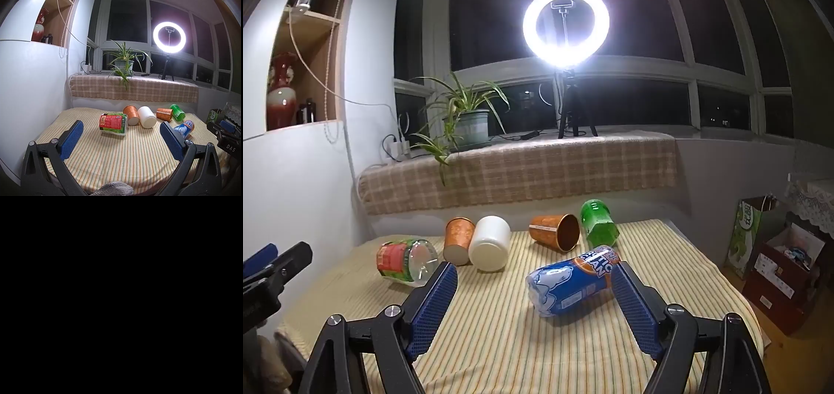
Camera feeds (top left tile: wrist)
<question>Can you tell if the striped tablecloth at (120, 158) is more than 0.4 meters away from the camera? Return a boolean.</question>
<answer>False</answer>
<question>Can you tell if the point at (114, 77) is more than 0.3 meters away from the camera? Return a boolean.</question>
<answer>True</answer>
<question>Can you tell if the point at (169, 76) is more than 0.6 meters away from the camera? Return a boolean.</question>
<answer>True</answer>
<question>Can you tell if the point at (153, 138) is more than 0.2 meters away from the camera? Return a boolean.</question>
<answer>True</answer>
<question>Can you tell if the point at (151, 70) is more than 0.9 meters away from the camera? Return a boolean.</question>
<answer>True</answer>
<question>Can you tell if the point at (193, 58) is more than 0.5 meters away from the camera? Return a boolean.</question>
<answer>True</answer>
